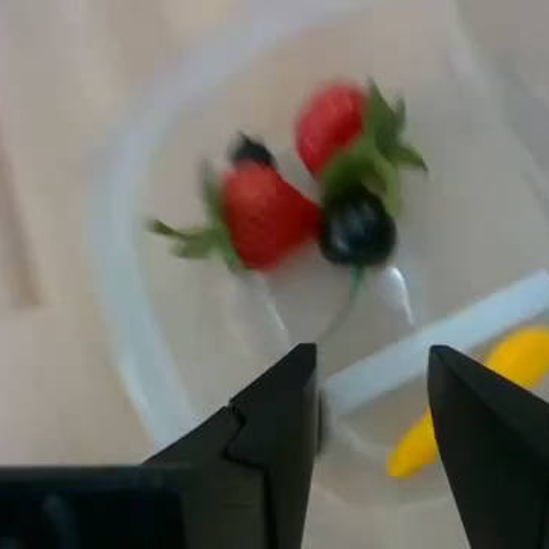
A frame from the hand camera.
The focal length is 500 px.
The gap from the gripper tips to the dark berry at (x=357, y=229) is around 2.0 inches.
